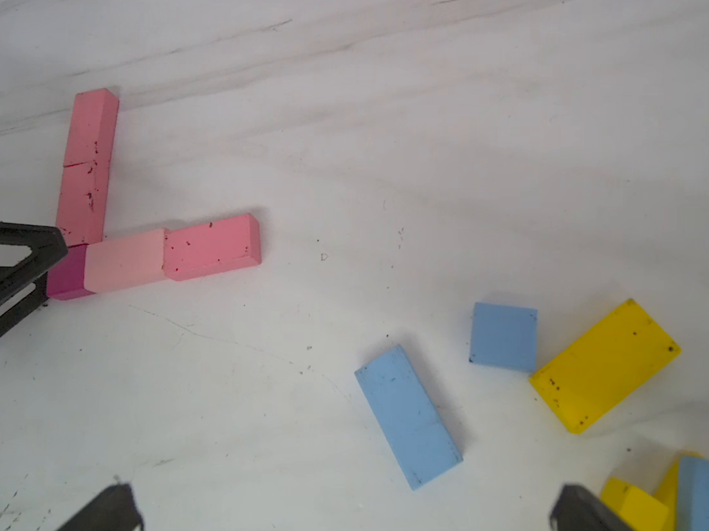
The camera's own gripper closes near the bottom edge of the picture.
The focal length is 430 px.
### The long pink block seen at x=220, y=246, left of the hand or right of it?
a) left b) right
a)

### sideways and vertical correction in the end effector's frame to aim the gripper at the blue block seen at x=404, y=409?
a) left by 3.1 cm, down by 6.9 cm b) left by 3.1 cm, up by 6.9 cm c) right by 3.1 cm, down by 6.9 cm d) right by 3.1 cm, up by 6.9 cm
c)

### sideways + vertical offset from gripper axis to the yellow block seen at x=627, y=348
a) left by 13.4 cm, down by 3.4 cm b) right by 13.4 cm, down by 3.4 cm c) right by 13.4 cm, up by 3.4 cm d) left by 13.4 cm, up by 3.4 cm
b)

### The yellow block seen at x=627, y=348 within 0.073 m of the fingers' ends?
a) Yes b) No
b)

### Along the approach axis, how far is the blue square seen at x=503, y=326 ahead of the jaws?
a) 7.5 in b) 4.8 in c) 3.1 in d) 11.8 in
b)

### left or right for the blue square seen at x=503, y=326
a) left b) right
b)

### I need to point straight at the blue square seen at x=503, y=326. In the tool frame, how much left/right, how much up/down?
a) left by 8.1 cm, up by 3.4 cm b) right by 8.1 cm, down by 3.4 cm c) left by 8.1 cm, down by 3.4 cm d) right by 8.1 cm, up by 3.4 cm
b)

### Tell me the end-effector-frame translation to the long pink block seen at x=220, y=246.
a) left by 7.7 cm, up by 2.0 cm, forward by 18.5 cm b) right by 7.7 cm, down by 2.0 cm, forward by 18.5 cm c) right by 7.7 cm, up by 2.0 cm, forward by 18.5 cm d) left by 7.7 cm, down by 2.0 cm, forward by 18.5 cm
d)

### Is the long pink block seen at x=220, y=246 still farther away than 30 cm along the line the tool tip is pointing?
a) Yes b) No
b)

